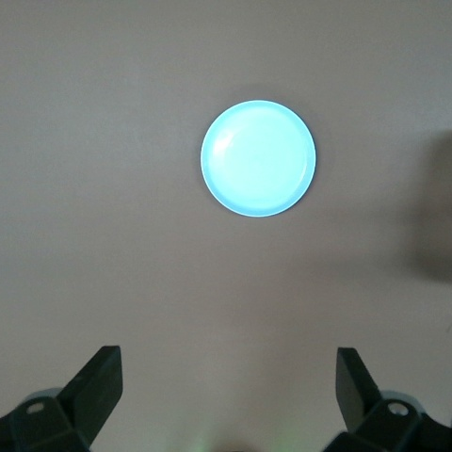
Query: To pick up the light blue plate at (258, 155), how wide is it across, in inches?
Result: 7.2 in
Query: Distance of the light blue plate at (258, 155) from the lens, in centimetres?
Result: 60.0 cm
